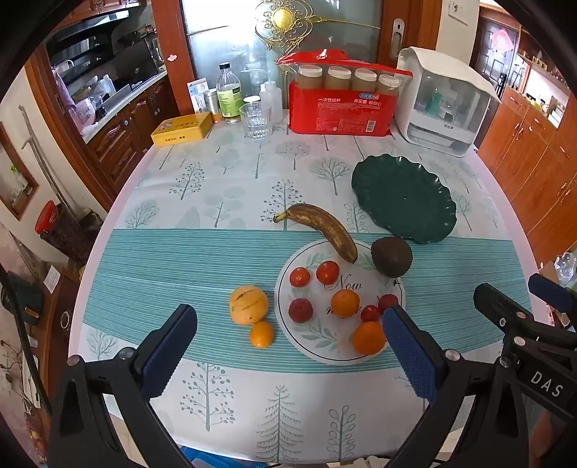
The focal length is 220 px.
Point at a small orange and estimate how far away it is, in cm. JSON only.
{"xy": [261, 334], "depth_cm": 26.9}
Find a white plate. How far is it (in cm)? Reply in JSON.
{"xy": [314, 342], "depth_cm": 28.6}
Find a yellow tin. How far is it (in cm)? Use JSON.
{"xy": [182, 129], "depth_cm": 53.0}
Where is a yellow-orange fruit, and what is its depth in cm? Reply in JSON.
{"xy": [249, 304], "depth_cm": 26.7}
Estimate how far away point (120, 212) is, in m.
0.43
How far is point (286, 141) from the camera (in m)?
0.53
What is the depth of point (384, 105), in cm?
44.7
